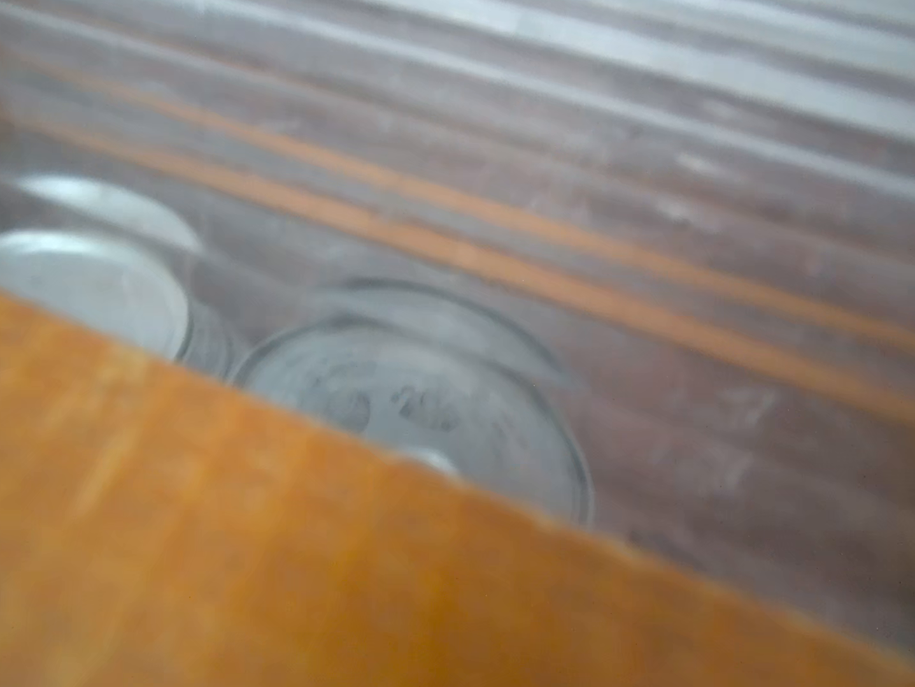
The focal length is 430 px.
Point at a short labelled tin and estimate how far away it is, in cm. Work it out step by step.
Location: (443, 407)
Endpoints: (266, 342), (585, 463)
Apparent size = sqrt((585 - 266)**2 + (463 - 342)**2) = 341 px
Actual size ~ 14.8 cm
Distance from the camera = focal length * actual size / apparent size = 430 * 14.8 / 341 = 18.7 cm
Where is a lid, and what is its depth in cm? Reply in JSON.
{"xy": [104, 200], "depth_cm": 22.9}
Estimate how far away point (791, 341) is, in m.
0.198
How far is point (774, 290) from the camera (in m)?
0.208
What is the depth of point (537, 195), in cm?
22.9
